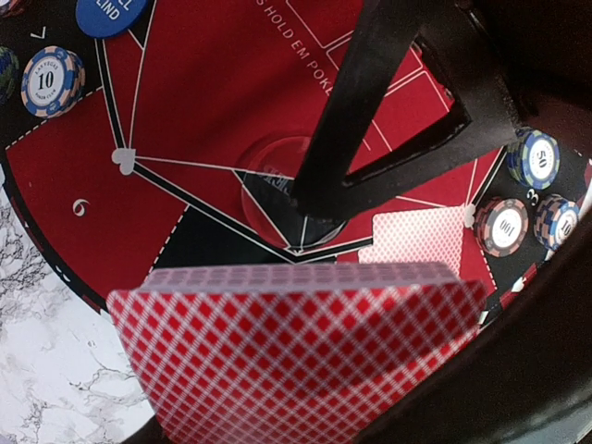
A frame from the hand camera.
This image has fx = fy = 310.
Question: the depth at the spot at pixel <64, 56>?
Answer: 116 mm.

Question: I'd like the distance from the camera to the mat at <222, 83>.
Answer: 148 mm.

Question: how far away is the spot at pixel <198, 250> from the camera in this shot
Answer: 171 mm.

Question: Is the blue button at <111, 12> nearer than 50 mm to the camera or not? (Y/N)
Answer: N.

Question: Between the spot at pixel <401, 29> and the face-down card at <417, 236>, what's closest to the camera?
Answer: The spot at pixel <401, 29>.

Question: I need to know which is nearer the camera, the spot at pixel <556, 222> or the spot at pixel <173, 67>.
Answer: The spot at pixel <173, 67>.

Question: From this vantage point, how far off is the spot at pixel <260, 169>?
Answer: 159 mm.

Question: What is the depth value of the spot at pixel <90, 261>?
Answer: 166 mm.

